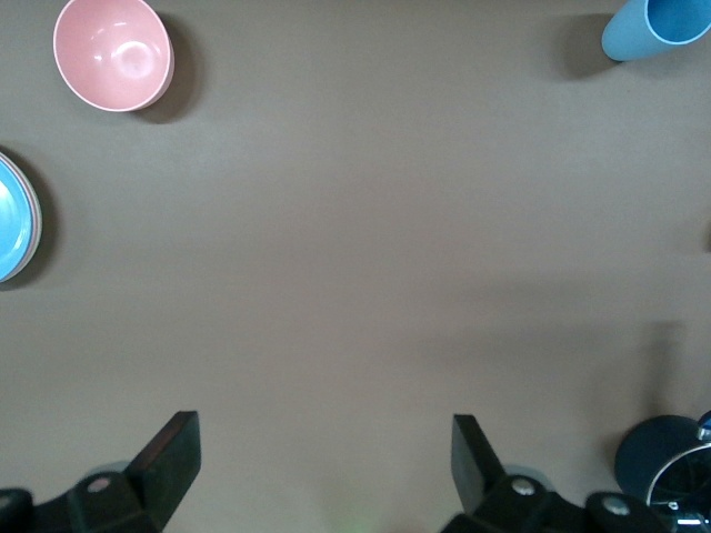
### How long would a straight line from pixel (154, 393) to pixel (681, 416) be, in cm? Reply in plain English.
The distance is about 78.2 cm.

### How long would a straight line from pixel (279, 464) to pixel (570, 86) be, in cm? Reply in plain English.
The distance is about 67.4 cm.

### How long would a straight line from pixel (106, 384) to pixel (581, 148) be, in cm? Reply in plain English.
The distance is about 74.8 cm.

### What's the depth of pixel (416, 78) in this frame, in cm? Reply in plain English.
I'd say 55.1 cm.

